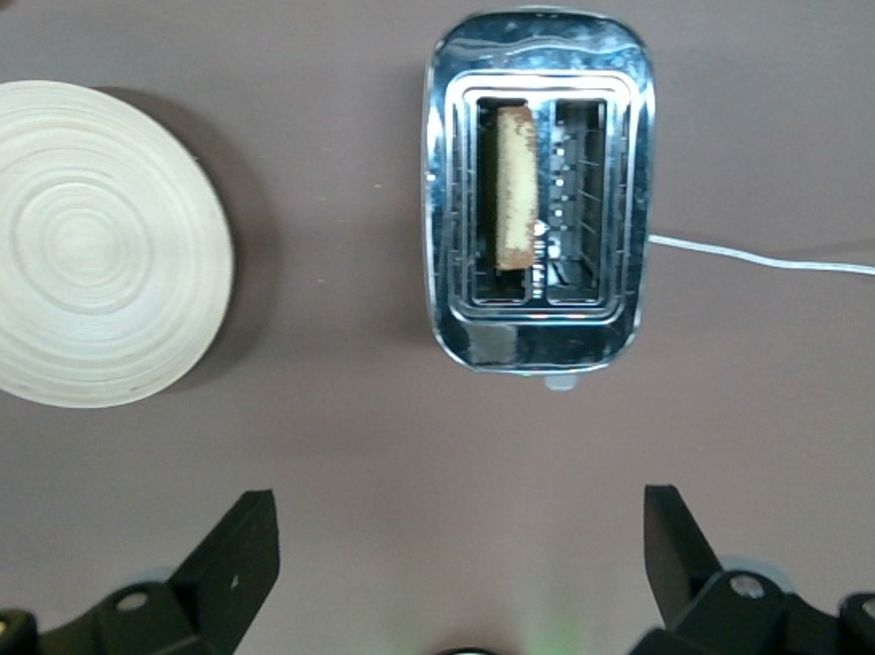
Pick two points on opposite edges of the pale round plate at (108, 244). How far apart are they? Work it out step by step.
True span ~ 28.9 cm
Edges: (109, 97), (109, 405)
Span in pixels = 405 - 97 = 308 px
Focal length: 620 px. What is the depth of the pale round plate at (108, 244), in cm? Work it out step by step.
Distance from the camera = focal length * true span / span in pixels = 620 * 28.9 / 308 = 58.2 cm
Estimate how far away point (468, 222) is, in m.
0.425
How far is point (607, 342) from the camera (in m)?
0.441
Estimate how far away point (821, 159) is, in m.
0.591
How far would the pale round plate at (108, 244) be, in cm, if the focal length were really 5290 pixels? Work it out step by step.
Distance from the camera = focal length * true span / span in pixels = 5290 * 28.9 / 308 = 496.4 cm
